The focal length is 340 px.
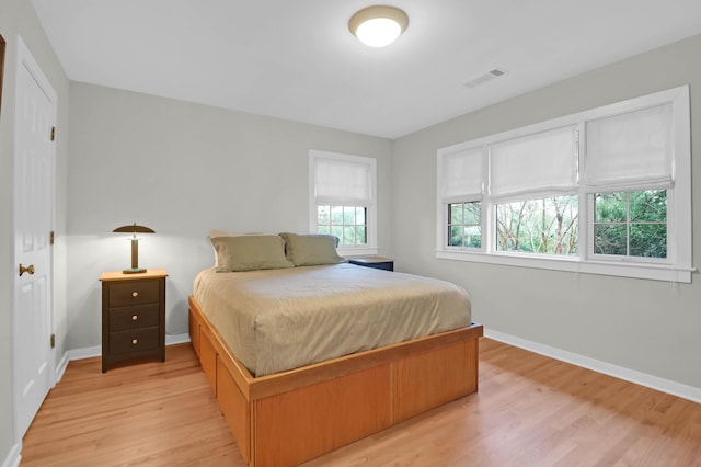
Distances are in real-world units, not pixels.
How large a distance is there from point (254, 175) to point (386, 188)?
6.42 feet

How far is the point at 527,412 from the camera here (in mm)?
2131

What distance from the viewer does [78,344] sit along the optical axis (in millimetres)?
3045

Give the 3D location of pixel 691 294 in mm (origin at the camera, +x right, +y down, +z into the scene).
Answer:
(2378, 424, 2338)

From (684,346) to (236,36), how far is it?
3.81 meters

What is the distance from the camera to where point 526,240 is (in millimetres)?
3473

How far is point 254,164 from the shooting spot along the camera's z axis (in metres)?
3.88

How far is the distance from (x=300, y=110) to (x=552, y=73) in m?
2.46

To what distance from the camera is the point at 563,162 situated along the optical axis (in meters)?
3.04

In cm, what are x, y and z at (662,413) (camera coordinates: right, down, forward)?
(198, 114, 213)

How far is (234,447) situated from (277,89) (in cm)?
289

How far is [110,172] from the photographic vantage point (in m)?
3.15

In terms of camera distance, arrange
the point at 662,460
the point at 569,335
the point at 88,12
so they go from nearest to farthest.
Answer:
the point at 662,460 → the point at 88,12 → the point at 569,335

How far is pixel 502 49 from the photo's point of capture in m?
2.49

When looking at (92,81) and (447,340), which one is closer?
(447,340)

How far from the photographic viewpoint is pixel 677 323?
2395 mm

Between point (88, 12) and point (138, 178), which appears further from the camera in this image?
point (138, 178)

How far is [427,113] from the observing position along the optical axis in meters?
3.88

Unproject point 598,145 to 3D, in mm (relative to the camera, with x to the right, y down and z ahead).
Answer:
(2079, -739, 2811)

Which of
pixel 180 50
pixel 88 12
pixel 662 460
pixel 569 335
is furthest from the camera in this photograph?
pixel 569 335

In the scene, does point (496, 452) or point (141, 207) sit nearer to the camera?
point (496, 452)

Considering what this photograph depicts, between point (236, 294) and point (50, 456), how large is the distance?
3.84 feet

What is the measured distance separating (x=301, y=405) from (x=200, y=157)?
285 cm
